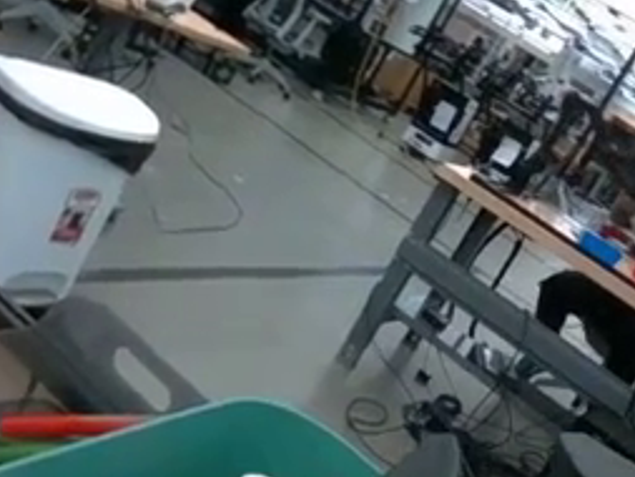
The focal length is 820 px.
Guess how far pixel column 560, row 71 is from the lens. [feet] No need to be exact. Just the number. 15
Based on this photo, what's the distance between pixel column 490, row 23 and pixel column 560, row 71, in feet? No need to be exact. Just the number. 2
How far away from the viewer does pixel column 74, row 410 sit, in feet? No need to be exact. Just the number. 2
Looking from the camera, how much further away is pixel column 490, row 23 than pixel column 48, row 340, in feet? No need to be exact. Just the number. 14
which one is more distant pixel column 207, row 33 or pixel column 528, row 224 pixel column 207, row 33
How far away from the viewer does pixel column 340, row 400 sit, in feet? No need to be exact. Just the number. 9
